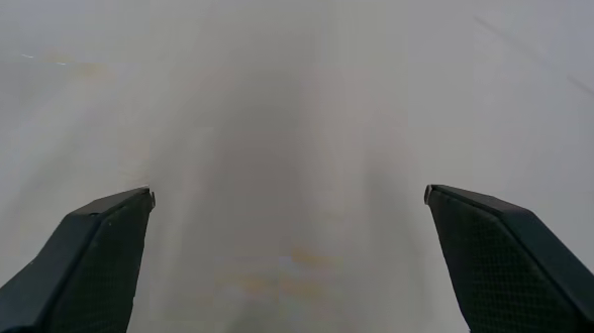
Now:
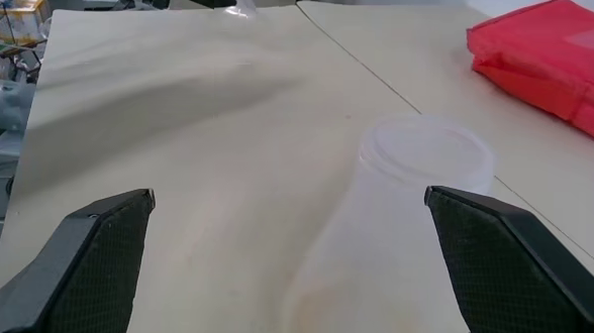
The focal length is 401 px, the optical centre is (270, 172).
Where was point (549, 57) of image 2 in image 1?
out of view
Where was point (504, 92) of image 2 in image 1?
out of view
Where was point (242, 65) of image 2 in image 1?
out of view
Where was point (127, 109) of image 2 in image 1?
out of view
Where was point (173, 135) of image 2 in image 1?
out of view
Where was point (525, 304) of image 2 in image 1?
on the gripper
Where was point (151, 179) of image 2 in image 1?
out of view
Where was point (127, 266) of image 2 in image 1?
on the gripper
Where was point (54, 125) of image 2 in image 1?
out of view
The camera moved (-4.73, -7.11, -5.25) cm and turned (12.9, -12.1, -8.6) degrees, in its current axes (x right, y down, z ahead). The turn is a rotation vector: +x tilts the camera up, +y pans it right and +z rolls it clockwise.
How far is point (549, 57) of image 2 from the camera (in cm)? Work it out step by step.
Match in image 1: out of view, so can't triangulate
Depth by eye ~ 47.2 cm
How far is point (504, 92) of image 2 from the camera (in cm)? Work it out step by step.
Match in image 1: out of view, so can't triangulate
Depth by eye ~ 50.7 cm
